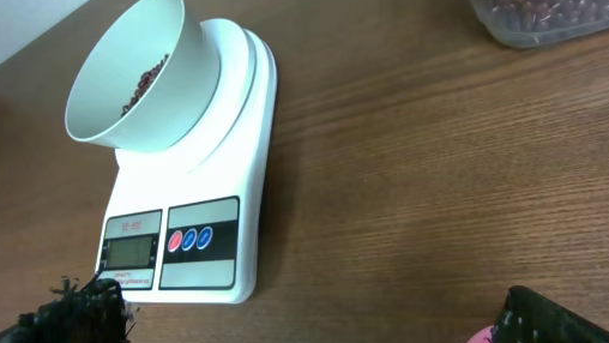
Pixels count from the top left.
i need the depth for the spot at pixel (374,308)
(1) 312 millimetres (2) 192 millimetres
2
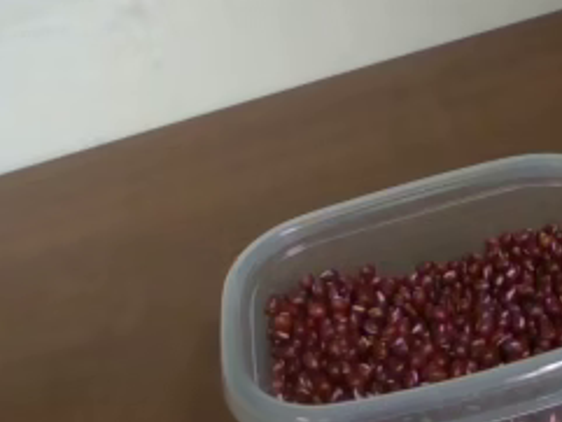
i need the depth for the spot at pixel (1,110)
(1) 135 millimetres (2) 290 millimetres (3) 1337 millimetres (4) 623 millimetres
4
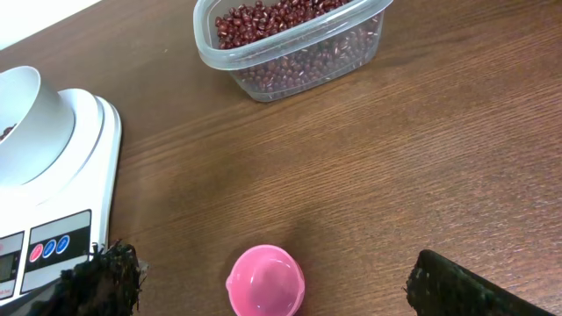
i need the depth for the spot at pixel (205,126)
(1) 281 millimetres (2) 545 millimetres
1
